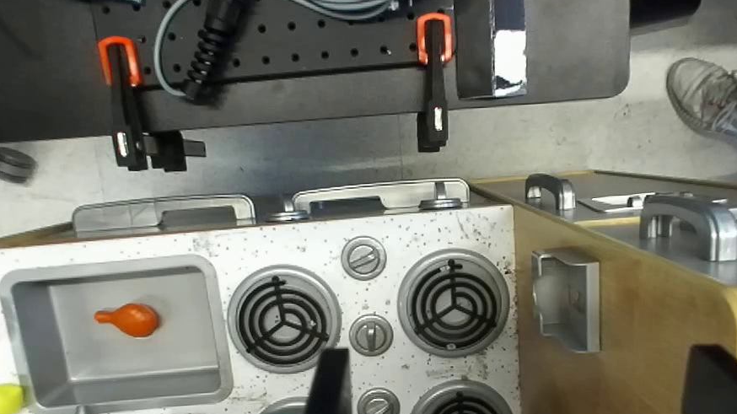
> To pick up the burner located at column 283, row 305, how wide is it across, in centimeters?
12.8 centimeters
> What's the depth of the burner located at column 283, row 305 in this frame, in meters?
0.721 meters
